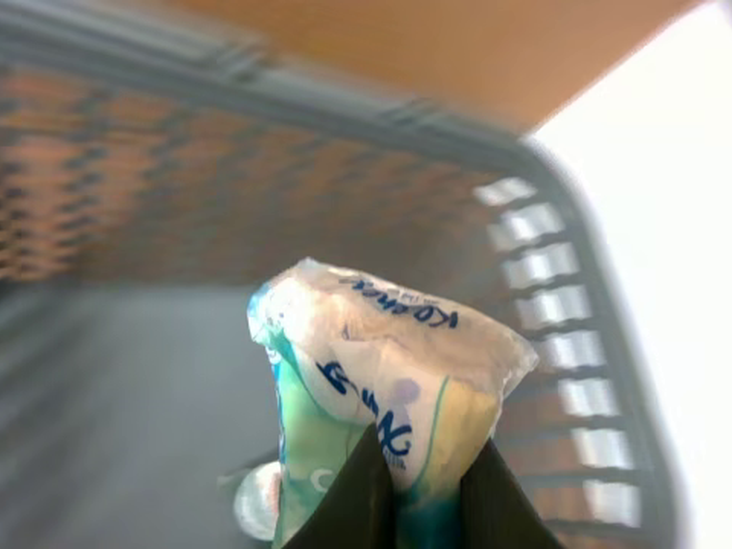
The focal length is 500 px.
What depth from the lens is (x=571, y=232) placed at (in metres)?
0.359

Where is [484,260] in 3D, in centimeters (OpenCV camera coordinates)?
(10.1, -1.2, 41.3)

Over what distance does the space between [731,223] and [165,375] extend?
1.803 feet

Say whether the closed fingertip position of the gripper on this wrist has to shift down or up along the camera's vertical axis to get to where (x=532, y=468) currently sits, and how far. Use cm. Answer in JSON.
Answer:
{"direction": "down", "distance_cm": 11.4}

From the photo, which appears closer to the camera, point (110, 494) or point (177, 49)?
point (177, 49)

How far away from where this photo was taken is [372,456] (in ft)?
0.265

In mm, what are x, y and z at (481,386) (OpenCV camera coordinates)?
(19, 18, 78)

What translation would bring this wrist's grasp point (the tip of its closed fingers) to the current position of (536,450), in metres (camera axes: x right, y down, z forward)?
(0.120, 0.100, 0.269)

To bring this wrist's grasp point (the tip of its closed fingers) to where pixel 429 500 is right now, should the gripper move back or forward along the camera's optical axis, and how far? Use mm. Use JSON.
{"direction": "back", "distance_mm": 20}

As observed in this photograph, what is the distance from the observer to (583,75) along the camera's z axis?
542mm

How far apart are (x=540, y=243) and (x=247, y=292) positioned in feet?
0.859

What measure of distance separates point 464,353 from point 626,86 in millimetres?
585

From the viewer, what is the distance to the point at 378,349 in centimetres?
8.4

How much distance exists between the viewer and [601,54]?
515 mm

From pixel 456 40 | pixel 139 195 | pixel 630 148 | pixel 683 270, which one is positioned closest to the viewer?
pixel 139 195

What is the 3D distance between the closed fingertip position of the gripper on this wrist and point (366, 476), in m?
0.022

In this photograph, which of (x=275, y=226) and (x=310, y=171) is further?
(x=275, y=226)

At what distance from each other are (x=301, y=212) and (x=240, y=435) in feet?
0.649

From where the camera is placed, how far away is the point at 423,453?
7.5cm

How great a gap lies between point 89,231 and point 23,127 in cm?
9.5

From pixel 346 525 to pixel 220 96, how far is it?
0.238m

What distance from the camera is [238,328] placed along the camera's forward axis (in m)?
0.461

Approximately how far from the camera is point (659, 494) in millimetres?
287

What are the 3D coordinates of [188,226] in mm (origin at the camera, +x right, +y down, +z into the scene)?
(-120, -33, 351)

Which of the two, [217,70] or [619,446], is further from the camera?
[619,446]

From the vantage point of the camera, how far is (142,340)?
1.369ft

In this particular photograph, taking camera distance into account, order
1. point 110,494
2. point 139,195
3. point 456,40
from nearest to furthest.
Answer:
1. point 139,195
2. point 110,494
3. point 456,40
